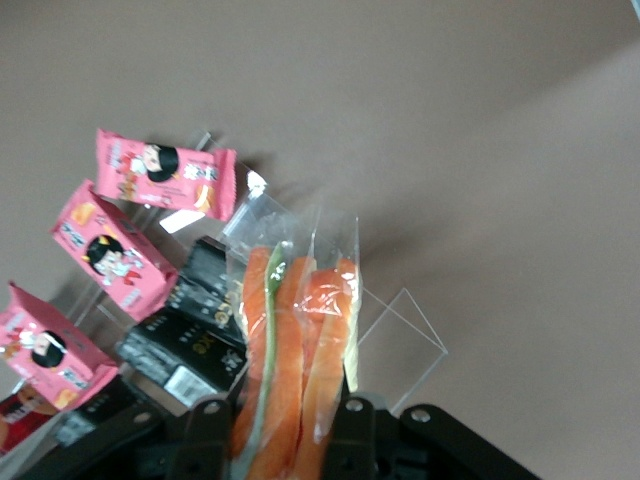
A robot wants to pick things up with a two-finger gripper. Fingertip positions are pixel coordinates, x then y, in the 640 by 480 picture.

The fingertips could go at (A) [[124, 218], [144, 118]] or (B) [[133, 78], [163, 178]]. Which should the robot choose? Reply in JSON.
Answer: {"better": "A", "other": "finger_hits_object"}

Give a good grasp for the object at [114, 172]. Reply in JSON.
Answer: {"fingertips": [[168, 218], [178, 137]]}

